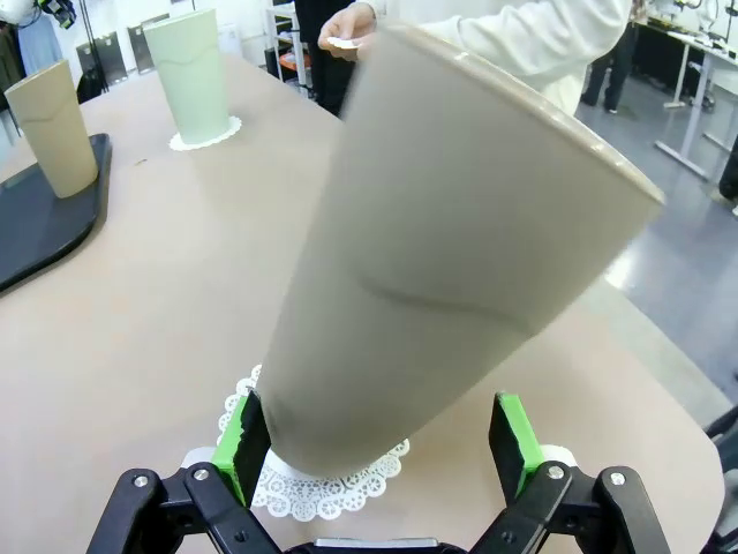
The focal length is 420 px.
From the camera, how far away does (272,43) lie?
11.364ft

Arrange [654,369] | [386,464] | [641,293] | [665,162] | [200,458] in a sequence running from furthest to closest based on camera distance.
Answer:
[665,162]
[641,293]
[654,369]
[386,464]
[200,458]

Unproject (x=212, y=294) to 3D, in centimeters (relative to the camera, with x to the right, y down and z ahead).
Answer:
(-10.9, 0.5, 27.3)

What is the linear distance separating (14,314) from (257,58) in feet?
13.783

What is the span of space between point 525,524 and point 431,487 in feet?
0.359

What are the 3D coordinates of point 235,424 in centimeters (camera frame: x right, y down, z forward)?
(-4.3, 4.3, 12.2)

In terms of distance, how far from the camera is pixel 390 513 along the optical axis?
16.8cm

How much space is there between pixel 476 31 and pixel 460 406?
42.5 centimetres

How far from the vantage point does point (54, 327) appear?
10.20 inches

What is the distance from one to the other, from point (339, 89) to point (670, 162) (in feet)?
7.434

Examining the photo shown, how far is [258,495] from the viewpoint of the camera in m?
0.175

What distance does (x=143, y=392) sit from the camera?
0.218m

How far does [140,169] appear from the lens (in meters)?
0.433

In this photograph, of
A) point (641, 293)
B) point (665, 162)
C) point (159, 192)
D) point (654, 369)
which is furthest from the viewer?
point (665, 162)

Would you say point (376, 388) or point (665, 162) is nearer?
point (376, 388)

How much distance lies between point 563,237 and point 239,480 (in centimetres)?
10.0

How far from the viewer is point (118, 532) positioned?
0.225ft

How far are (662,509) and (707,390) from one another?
1432 millimetres

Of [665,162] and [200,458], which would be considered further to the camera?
[665,162]

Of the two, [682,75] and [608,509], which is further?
[682,75]

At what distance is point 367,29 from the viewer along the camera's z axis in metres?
0.543

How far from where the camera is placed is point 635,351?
1259 mm

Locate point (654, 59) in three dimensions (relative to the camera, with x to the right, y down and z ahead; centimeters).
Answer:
(316.1, -255.0, 339.8)
